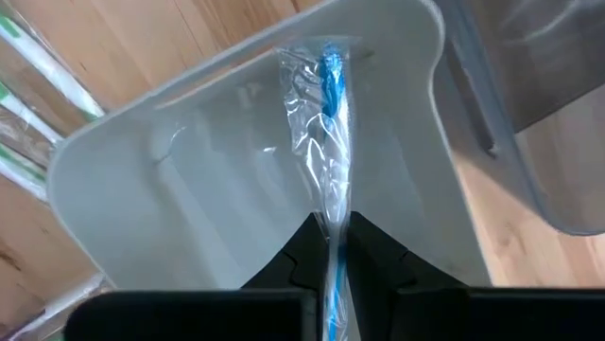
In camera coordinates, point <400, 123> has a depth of 18 centimeters.
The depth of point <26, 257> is 19 centimeters.
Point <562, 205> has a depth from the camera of 21 centimeters.
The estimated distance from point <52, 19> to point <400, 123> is 19 centimeters.
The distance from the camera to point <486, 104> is 18 centimeters.
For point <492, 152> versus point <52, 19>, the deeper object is point <492, 152>.
